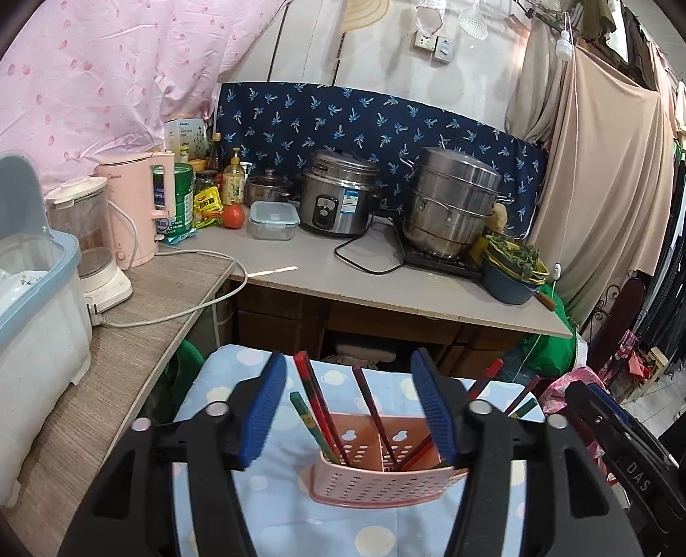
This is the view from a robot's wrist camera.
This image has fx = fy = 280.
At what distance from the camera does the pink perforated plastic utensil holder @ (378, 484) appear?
0.22 m
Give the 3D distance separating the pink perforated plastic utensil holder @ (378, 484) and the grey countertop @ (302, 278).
0.50 m
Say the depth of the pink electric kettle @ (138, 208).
0.46 m
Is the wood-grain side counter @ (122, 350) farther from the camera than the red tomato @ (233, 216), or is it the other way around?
The red tomato
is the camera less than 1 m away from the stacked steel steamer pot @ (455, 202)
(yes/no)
Yes
